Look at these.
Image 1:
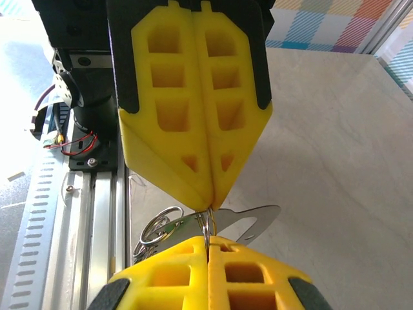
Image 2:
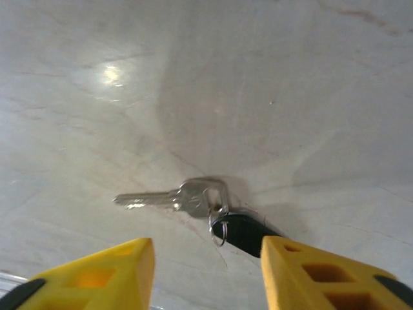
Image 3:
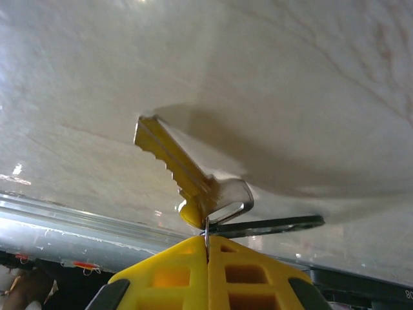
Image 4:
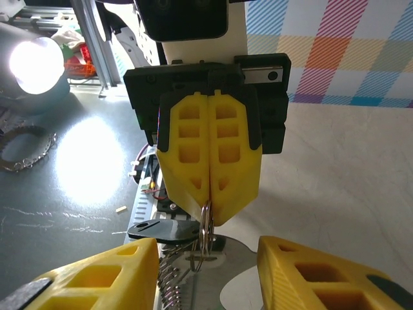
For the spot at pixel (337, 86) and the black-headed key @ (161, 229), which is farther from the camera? The spot at pixel (337, 86).
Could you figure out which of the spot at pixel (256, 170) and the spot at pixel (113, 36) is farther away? The spot at pixel (113, 36).
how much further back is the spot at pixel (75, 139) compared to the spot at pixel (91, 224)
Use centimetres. 13.3 centimetres.
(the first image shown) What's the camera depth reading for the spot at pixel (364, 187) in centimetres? 46.1 centimetres.
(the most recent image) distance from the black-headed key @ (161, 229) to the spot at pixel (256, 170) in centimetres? 5.3 centimetres.
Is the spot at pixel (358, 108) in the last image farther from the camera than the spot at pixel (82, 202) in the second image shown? Yes.
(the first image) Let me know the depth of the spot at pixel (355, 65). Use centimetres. 70.3 centimetres.
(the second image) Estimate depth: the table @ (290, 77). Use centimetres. 7.4 centimetres.
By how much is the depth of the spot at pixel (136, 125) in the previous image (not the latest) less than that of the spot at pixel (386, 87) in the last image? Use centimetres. 66.2 centimetres.
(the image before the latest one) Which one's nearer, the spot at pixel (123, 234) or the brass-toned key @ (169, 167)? The brass-toned key @ (169, 167).
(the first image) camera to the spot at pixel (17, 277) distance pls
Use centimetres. 29.3 centimetres.
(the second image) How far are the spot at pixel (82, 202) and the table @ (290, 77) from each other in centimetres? 10.8 centimetres.
